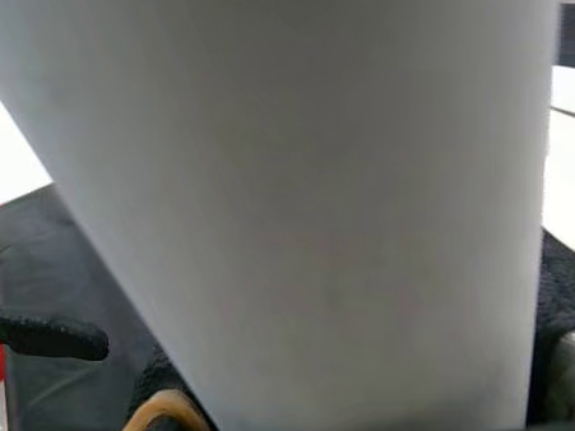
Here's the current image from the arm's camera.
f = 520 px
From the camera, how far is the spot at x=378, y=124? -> 44 mm or so.
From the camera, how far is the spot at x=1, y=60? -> 47 mm or so.
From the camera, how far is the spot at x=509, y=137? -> 49 mm or so.
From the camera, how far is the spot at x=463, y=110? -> 46 mm or so.
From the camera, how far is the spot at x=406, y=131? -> 45 mm or so.
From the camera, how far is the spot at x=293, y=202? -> 47 mm or so.
